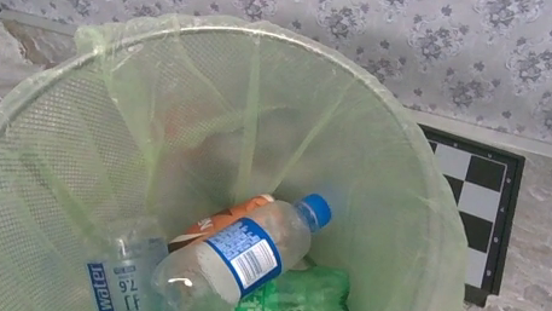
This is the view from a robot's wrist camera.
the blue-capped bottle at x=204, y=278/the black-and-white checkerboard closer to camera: the blue-capped bottle
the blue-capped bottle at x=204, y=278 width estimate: 2.0 inches
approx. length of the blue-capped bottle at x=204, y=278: 6.2 inches
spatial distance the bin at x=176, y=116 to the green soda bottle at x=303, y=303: 7.2 inches
